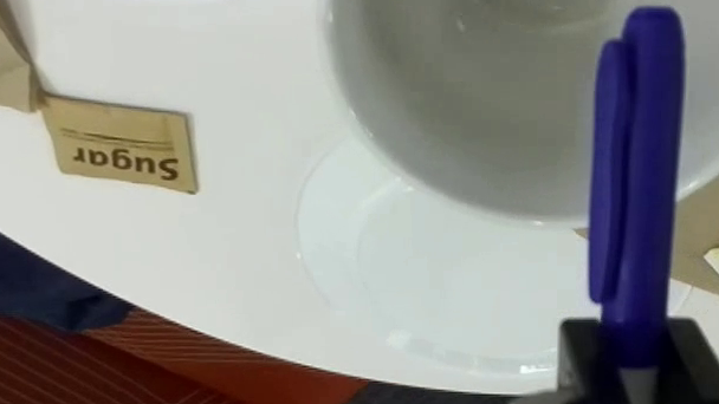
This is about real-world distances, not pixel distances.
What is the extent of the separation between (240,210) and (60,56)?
99 mm

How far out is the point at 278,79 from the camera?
1.184 ft

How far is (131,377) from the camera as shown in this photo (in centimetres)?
102.9

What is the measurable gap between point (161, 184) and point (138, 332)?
0.628 m

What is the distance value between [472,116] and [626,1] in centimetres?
6.5

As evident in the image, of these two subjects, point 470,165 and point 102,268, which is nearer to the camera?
point 470,165

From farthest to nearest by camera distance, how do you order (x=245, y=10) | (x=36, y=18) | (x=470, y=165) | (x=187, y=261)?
(x=187, y=261), (x=36, y=18), (x=245, y=10), (x=470, y=165)

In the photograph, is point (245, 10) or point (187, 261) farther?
point (187, 261)

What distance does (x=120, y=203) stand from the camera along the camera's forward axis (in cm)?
43.3

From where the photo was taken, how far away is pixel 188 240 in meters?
0.442

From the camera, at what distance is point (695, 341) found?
0.149 metres

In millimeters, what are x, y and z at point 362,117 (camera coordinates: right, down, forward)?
(1, -23, 246)

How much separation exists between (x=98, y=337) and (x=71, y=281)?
0.255 m

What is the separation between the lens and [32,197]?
44.3 centimetres

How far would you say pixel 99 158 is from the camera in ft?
1.346

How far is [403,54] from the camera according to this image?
274 millimetres

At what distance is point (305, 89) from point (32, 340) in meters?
0.725

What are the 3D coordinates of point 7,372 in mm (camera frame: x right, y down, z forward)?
(-367, 182, 955)

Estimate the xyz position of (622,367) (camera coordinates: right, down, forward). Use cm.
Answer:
(4.7, 2.9, 14.8)

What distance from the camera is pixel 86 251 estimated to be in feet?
1.526

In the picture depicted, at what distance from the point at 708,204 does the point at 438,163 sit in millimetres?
150

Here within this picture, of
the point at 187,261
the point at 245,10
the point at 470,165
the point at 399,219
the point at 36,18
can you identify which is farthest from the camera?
the point at 187,261
